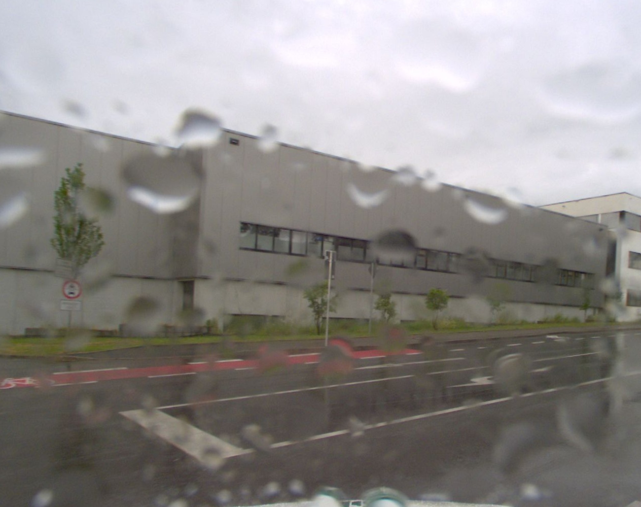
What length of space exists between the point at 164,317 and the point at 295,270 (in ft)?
26.8

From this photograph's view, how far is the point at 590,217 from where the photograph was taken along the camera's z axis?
4930 centimetres

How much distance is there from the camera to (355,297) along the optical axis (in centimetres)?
2946

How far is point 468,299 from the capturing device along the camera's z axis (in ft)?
112

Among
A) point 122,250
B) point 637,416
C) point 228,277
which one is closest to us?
point 637,416

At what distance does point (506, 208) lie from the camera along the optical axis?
36421mm

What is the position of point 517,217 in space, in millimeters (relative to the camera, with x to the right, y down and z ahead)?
(15083, -2620, 36973)

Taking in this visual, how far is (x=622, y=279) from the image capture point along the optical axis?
1793 inches

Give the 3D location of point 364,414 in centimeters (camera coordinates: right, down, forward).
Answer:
(64, 228, 681)

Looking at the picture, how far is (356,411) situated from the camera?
6987 mm

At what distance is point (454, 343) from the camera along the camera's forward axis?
1906cm

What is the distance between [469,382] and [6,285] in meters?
24.1

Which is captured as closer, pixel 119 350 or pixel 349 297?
pixel 119 350

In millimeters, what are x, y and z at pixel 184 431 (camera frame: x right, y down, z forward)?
(-1656, 2172, 5980)

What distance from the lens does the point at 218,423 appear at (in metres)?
6.32

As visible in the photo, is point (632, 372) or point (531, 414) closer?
point (531, 414)

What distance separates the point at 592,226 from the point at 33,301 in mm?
41798

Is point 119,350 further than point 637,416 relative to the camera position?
Yes

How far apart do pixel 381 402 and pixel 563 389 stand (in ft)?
13.4

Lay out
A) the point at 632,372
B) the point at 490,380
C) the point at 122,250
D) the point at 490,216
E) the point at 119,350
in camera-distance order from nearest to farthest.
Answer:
the point at 490,380 < the point at 632,372 < the point at 119,350 < the point at 122,250 < the point at 490,216

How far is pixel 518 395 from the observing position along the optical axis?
8.49 m

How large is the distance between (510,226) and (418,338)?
67.9ft

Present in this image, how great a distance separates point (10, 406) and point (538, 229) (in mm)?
36537
